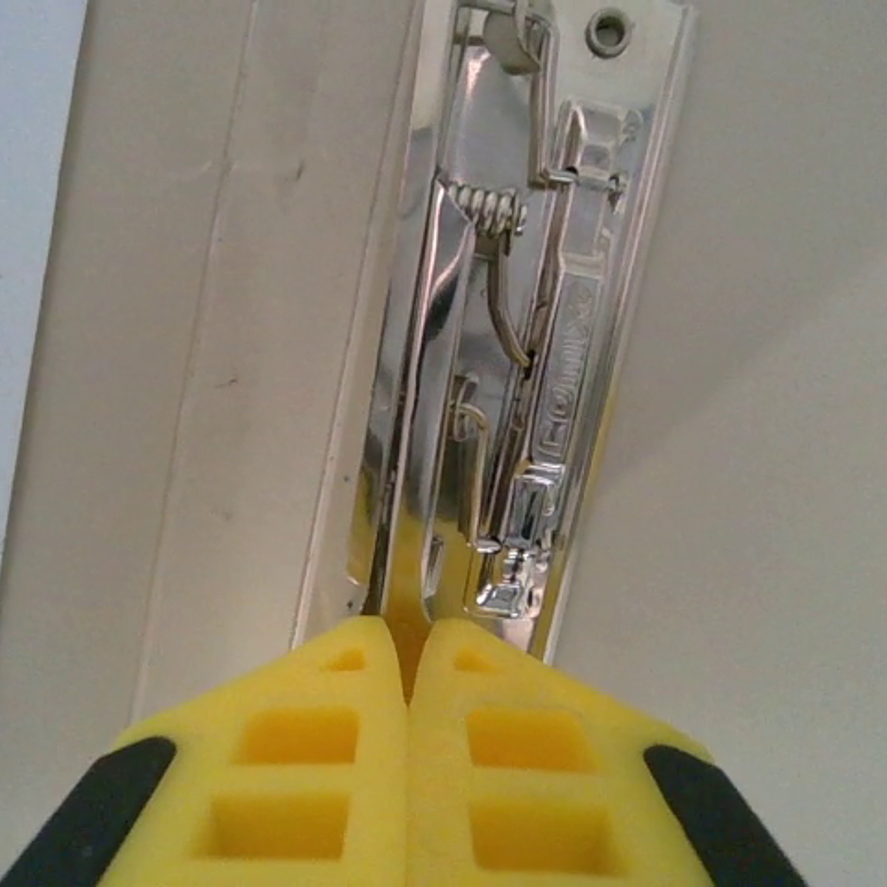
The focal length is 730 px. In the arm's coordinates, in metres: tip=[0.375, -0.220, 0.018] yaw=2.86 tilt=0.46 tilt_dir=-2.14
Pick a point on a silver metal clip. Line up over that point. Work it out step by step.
Silver metal clip: at (544, 109)
Where the gripper would land: (407, 655)
Offset right in the picture ≈ 0.013 m
Offset up in the picture ≈ 0.069 m
Picture right, in the arm's axes = (cos(yaw), sin(yaw)) = (cos(2.86), sin(2.86)) = (-0.961, 0.278)
Picture up, in the arm's axes = (-sin(yaw), cos(yaw)) = (-0.278, -0.961)
Move = offset right × picture right + offset up × picture up = 0.013 × (-0.961, 0.278) + 0.069 × (-0.278, -0.961) = (-0.032, -0.063) m
Goal = tip + move = (0.375, -0.220) + (-0.032, -0.063) = (0.343, -0.283) m
Length of the move = √((-0.032)² + (-0.063)²) = 0.071 m
Lined up already (within 0.02 m)? 0.071 ≥ 0.02, so no
